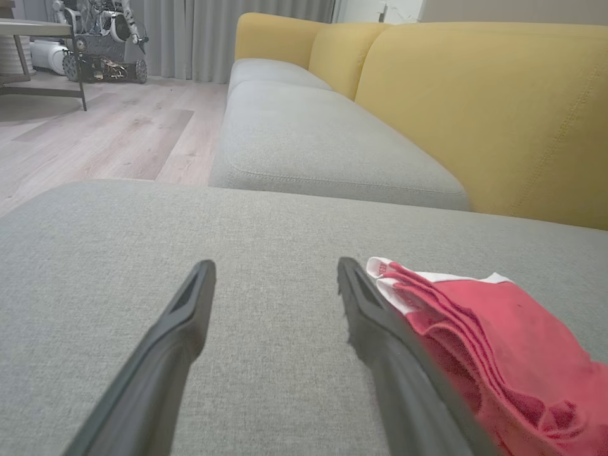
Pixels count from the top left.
> Please tell me the depth of the spot at pixel <120, 314> as seen from the camera. In m, please.
0.21 m
> Give me the range from the camera to the spot at pixel <563, 363>. In m, please.
0.20 m
> The spot at pixel <218, 374> or the spot at pixel <368, 88>: which one is nearer the camera?
The spot at pixel <218, 374>
> In this image, which is closer: the spot at pixel <108, 122> or the spot at pixel <379, 88>?
The spot at pixel <379, 88>
> Estimate depth: the spot at pixel <209, 100>. In m, please.
2.59 m
> Distance, the spot at pixel <379, 88> to the spot at pixel <209, 100>? In m, please.
1.77 m
> Tell me how far it is between the spot at pixel <120, 314> and the spot at pixel <563, 363>. In m, please.
0.30 m
